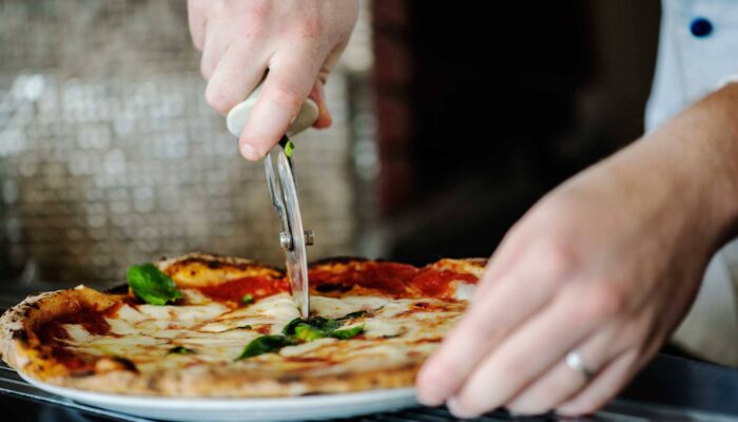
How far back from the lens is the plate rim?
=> It's 623mm away.
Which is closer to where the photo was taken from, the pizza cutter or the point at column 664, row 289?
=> Pretty sure it's the point at column 664, row 289.
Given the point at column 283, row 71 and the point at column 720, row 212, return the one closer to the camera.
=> Going with the point at column 720, row 212.
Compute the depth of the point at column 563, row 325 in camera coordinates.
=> Looks like 579mm.
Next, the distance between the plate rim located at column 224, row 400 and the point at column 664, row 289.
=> About 235mm, straight-line.
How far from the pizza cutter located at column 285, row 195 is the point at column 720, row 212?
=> Looks like 312mm.
